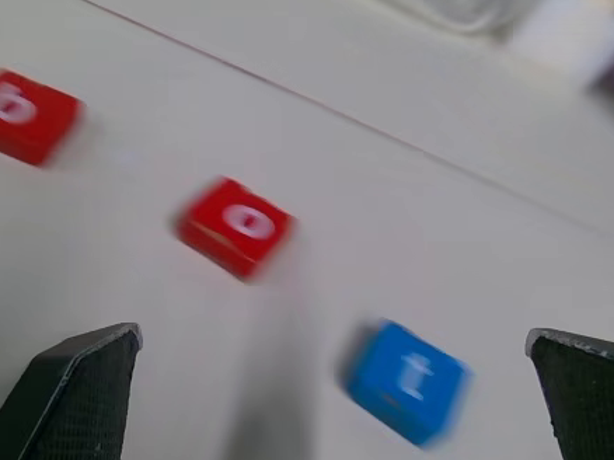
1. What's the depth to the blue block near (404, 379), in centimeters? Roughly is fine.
roughly 16 centimeters
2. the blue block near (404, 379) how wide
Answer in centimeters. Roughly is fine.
roughly 3 centimeters
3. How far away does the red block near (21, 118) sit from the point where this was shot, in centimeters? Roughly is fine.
roughly 18 centimeters
